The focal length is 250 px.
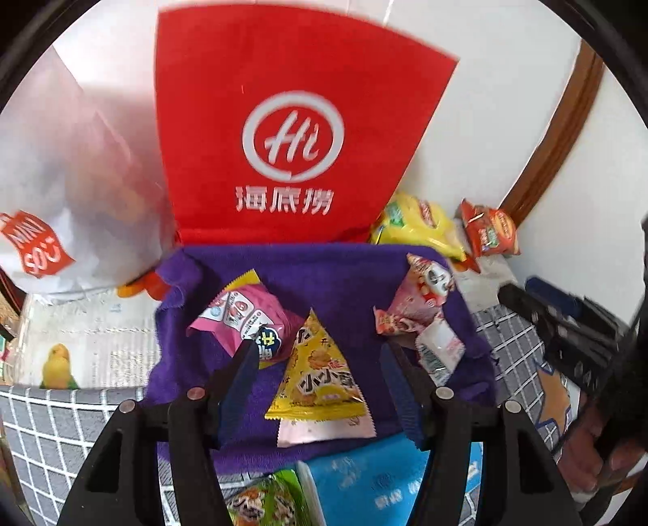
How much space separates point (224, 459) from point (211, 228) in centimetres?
21.7

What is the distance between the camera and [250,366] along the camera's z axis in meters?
0.10

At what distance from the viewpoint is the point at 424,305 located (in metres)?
0.26

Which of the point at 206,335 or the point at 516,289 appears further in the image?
the point at 206,335

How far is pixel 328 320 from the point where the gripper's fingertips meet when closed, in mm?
134

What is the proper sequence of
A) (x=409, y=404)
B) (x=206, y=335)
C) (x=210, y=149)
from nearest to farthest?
1. (x=409, y=404)
2. (x=210, y=149)
3. (x=206, y=335)

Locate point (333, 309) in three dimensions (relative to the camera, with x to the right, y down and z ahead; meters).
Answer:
(0.015, 0.031, 0.272)

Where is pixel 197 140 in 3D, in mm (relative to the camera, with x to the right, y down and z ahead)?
(-97, -113, 158)

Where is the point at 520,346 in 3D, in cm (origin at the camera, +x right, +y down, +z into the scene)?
(33.5, 11.0, 30.5)

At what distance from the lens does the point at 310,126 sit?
17.1cm

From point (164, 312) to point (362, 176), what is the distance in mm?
224

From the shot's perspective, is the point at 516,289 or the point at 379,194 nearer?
the point at 516,289

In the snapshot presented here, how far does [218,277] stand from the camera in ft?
0.84

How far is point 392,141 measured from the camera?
0.19 metres

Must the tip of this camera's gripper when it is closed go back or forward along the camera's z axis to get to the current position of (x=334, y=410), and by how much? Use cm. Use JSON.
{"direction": "forward", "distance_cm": 2.7}

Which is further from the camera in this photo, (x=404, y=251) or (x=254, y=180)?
(x=404, y=251)

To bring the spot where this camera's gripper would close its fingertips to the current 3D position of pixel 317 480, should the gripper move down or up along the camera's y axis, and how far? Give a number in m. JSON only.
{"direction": "down", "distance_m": 0.099}

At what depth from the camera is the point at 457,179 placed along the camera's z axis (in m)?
0.41

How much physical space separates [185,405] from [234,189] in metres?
0.19

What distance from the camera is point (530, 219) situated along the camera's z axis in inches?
17.84

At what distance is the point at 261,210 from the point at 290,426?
200mm

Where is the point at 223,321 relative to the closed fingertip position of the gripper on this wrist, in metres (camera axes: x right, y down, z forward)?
(-0.070, -0.005, 0.040)

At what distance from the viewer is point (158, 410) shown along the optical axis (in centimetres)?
6.4

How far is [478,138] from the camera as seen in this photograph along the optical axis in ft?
1.09

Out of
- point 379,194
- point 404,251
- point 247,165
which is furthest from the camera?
point 404,251

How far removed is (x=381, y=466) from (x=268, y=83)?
0.29m

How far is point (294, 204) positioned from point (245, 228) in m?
0.06
